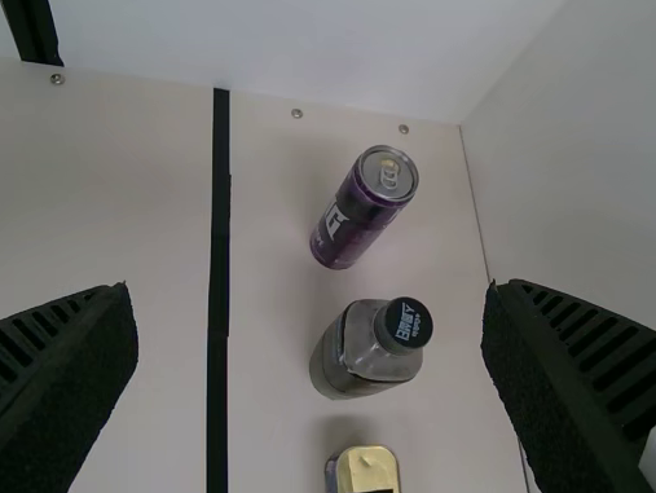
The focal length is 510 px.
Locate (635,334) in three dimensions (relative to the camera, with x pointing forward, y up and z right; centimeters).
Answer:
(7.8, -1.4, 4.9)

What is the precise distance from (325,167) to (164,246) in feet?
0.668

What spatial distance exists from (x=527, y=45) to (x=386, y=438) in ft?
1.471

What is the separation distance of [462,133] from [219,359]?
433 mm

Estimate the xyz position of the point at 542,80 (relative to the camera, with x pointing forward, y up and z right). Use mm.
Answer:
(538, 177, 229)

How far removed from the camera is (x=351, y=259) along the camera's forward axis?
1.726 feet

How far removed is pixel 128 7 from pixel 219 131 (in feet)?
0.477

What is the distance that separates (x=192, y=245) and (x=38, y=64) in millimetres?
255

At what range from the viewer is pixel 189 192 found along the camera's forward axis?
0.533 metres

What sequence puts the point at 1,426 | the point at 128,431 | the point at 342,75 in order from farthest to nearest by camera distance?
the point at 342,75, the point at 128,431, the point at 1,426

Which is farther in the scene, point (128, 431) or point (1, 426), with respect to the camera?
point (128, 431)

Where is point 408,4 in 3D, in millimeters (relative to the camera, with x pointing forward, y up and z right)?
(510, 241, 80)

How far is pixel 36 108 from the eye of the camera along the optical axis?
523 millimetres

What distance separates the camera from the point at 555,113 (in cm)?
51.5

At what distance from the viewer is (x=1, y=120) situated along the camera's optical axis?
50.8 centimetres

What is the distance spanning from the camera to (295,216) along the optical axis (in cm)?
55.7

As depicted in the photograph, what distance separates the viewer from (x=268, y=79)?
59.2 centimetres

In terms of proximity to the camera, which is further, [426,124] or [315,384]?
[426,124]

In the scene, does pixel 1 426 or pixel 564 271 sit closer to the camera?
pixel 1 426

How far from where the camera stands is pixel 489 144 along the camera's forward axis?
0.622 metres

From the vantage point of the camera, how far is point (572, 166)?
489 mm

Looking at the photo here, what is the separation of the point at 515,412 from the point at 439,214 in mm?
541

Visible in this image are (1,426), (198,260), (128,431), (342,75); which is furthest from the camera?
(342,75)
